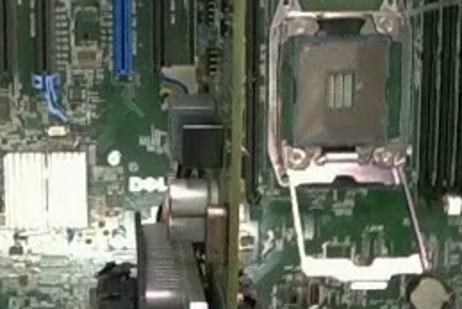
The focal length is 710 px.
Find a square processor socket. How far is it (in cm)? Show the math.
Pixel: (341, 70)
Edges: (338, 149), (341, 35)
Span in pixels = sqrt((341 - 338)**2 + (149 - 35)**2) = 114 px
Actual span ~ 6.1 cm
Depth = focal length * actual span / span in pixels = 710 * 6.1 / 114 = 38.0 cm
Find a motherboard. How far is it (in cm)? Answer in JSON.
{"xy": [56, 16], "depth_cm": 37.1}
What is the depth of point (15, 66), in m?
0.374
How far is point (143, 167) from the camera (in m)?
0.379
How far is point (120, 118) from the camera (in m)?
0.376
